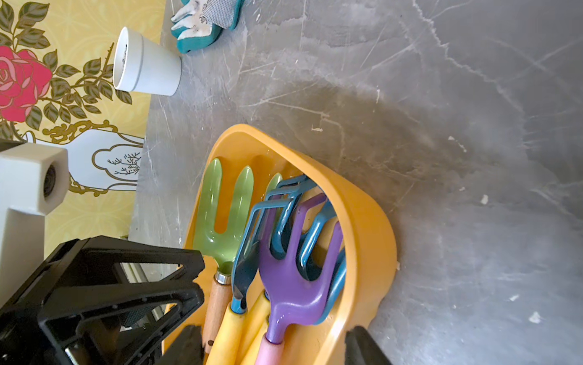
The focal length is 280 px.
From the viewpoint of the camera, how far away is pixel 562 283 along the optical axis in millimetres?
135

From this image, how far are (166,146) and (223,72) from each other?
19.9 centimetres

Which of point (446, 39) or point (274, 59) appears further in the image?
point (274, 59)

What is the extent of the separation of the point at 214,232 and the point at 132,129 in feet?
1.634

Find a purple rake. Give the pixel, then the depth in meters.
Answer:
(292,288), 0.203 meters

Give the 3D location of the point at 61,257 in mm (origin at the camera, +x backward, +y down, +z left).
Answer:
(-192, 51, 167)

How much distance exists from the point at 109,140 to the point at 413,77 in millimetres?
627

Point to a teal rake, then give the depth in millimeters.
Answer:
[282,222], 218 millimeters

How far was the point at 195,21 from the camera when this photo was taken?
1.348ft

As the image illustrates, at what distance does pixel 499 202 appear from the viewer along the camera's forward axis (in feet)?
0.502

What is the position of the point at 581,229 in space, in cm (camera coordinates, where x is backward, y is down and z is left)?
(-13.3, 1.9, -12.3)

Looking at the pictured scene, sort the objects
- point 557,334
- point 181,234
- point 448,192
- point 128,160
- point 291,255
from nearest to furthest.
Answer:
point 557,334 → point 448,192 → point 291,255 → point 181,234 → point 128,160

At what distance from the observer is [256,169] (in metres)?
0.256

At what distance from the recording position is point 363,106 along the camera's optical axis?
0.213 metres

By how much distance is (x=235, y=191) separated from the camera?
251 mm

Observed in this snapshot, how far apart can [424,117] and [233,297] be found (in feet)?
0.612

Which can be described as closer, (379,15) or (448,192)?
(448,192)

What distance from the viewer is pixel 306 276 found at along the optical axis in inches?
8.06

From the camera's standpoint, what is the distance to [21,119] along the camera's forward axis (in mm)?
487
